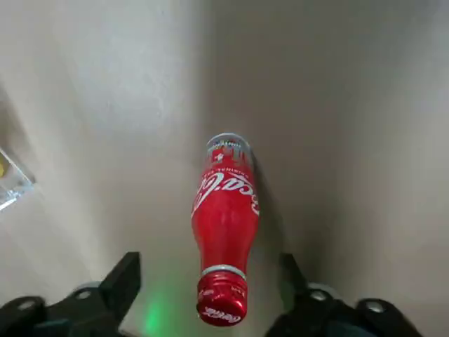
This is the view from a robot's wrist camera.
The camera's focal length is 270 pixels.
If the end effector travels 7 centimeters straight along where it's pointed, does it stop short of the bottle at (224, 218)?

No.

